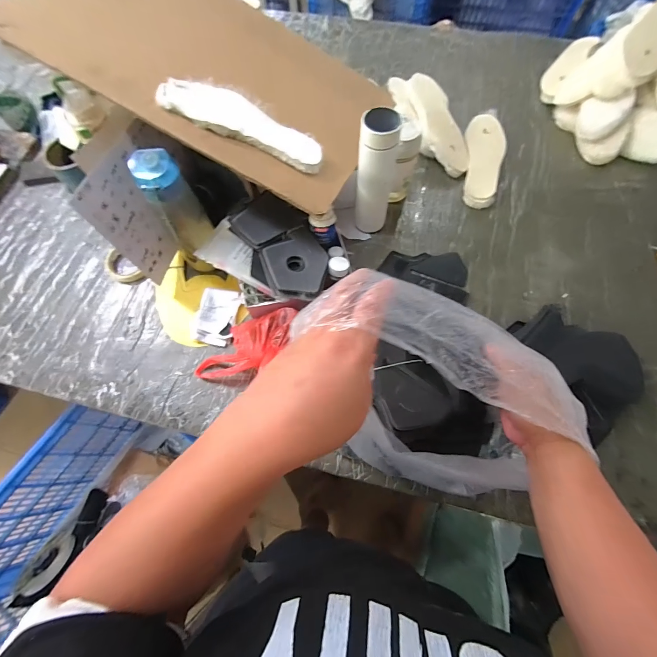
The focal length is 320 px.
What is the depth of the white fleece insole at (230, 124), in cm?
51.7
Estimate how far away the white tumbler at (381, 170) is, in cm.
59.3
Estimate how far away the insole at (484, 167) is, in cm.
73.2
